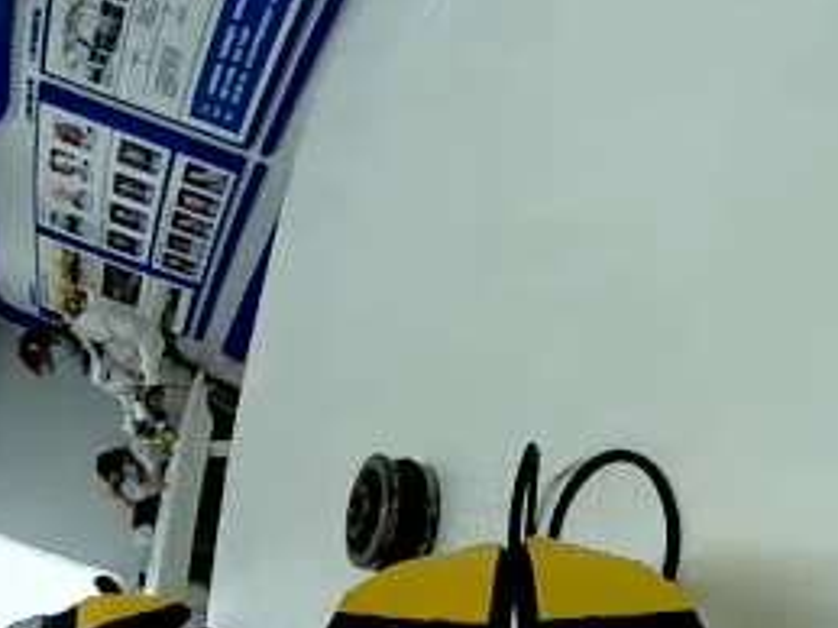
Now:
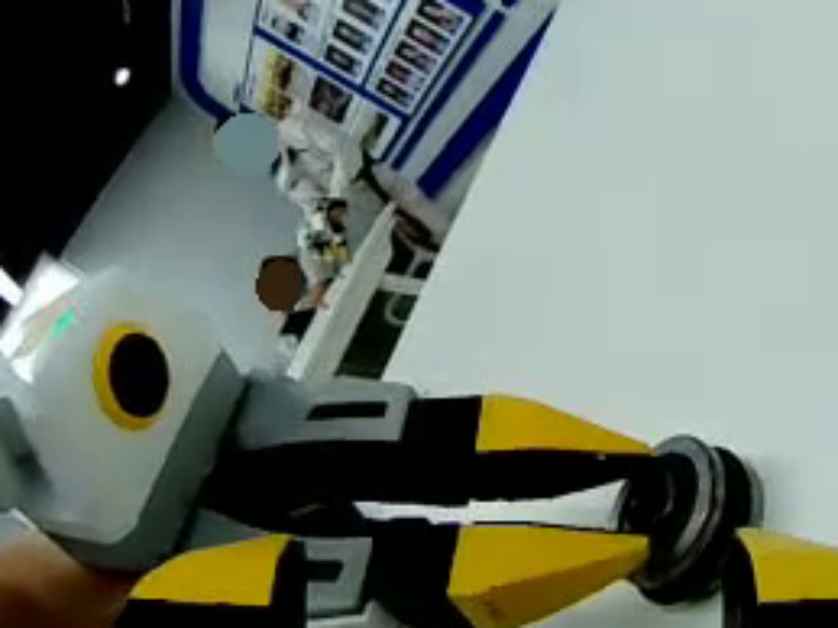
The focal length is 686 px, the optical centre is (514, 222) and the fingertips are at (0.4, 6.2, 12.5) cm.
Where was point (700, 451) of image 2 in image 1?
[384, 463]
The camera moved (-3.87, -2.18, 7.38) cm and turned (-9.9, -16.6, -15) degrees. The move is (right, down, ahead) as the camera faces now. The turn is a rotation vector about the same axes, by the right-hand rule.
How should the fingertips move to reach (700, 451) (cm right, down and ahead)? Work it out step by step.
Same point in image 1: (384, 463)
Lens distortion: too large to triangulate
Depth by eye ≈ 16.1 cm
Right of the camera ≈ 4.7 cm
Down from the camera ≈ 5.7 cm
Offset = (right, down, depth) - fingertips = (4.7, 5.7, 16.1) - (0.4, 6.2, 12.5) = (4.3, -0.5, 3.6) cm
Between the fingers? no
